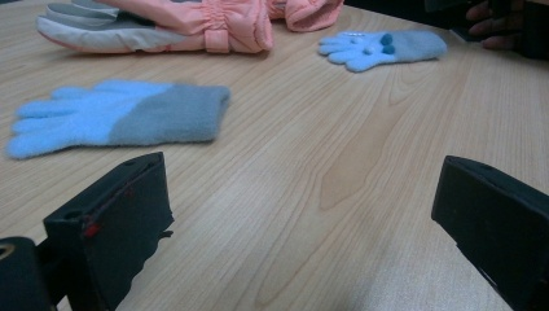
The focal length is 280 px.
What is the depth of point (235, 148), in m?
0.183
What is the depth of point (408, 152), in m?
0.192
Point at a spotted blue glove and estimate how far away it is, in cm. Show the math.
Pixel: (360, 49)
Edges: (319, 52), (446, 49)
Apparent size = √((446 − 319)² + (52 − 49)²) = 127 px
True size ≈ 13.7 cm
Depth = focal length × true size / apparent size = 280 × 13.7 / 127 = 30.2 cm
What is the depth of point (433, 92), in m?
0.255
